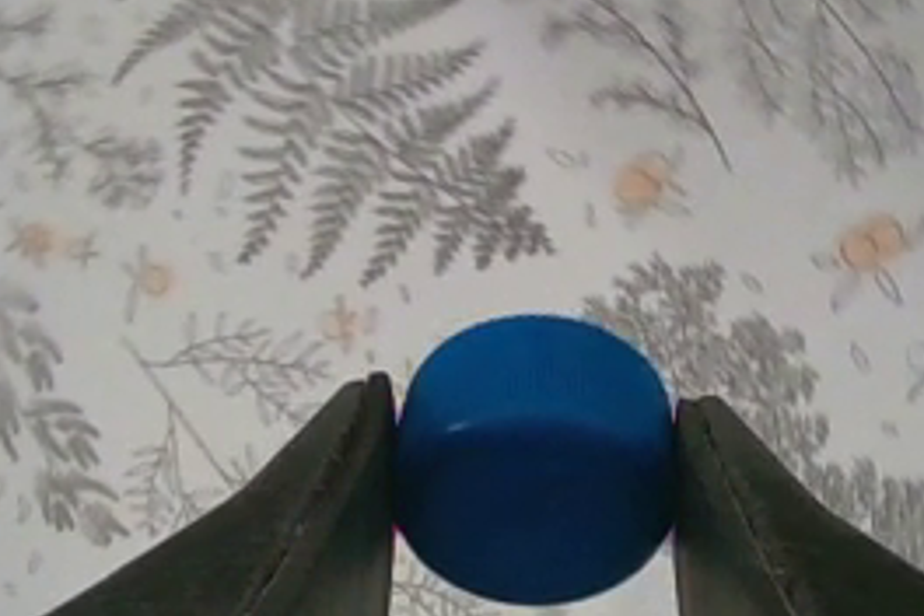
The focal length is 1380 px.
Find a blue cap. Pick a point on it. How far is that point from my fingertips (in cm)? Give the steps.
Where the fingertips would meet: pixel (536, 424), depth ≈ 14.9 cm
Blue cap: pixel (540, 456), depth ≈ 13.4 cm
Ahead = object depth − fingertip depth = 13.4 − 14.9 = -1.5 cm
Right of the fingertips ≈ 0.1 cm
Down from the fingertips ≈ 0.1 cm
Distance = √(ahead² + right² + down²) = √((-1.5)² + 0.1² + 0.1²) = 1.5 cm
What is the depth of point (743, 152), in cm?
36.8
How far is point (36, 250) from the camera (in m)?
0.41
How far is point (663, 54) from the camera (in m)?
0.38
